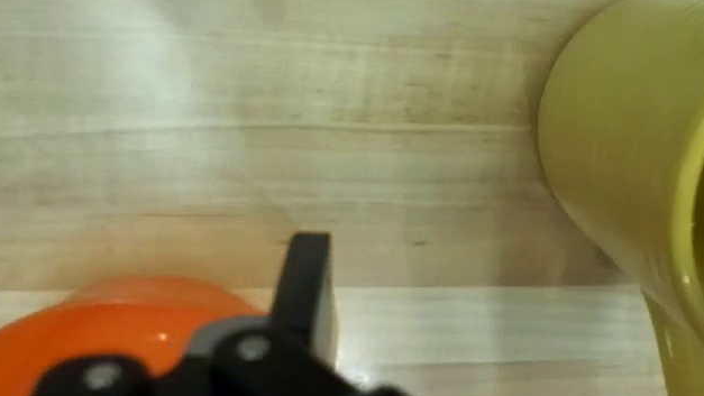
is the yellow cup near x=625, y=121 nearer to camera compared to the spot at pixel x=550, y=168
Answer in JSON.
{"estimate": true}

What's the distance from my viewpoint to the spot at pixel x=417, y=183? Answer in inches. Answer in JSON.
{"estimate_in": 10.1}

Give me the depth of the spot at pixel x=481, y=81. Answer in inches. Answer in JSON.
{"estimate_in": 9.8}

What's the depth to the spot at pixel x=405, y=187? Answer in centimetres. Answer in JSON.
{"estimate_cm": 25.6}

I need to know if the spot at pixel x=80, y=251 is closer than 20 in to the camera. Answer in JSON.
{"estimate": true}

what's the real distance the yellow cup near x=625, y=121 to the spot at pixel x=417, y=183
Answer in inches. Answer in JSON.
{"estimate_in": 3.4}

